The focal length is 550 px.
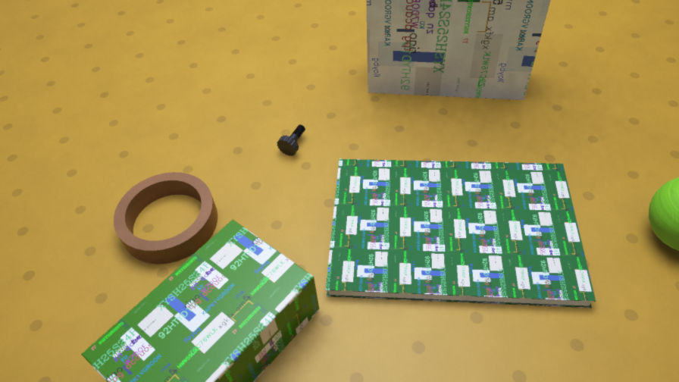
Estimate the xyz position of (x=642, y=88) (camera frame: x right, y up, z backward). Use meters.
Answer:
(0.362, 0.123, -0.661)

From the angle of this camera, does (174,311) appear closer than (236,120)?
Yes

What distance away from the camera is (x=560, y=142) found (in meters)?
0.61

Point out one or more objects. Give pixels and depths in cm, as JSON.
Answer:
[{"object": "book", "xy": [457, 233], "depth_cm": 52.7}, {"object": "bolt", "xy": [290, 142], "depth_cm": 60.4}]

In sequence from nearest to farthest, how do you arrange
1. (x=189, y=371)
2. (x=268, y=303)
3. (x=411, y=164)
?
(x=189, y=371), (x=268, y=303), (x=411, y=164)

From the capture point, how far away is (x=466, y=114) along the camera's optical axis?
2.129 ft

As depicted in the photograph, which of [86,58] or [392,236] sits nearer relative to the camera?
[392,236]

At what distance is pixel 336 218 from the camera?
1.792 feet

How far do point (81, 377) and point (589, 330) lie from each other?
43.5 cm

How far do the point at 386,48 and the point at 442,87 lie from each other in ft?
0.28

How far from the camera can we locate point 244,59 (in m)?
0.74

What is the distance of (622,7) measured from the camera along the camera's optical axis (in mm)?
767

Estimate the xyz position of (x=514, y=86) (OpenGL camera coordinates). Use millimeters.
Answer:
(205, 122, -644)

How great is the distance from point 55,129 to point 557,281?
0.59 metres

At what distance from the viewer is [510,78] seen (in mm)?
636

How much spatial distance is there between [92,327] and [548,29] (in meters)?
0.66

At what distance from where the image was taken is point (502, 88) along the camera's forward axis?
0.65 metres

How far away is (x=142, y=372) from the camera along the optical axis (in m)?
0.41
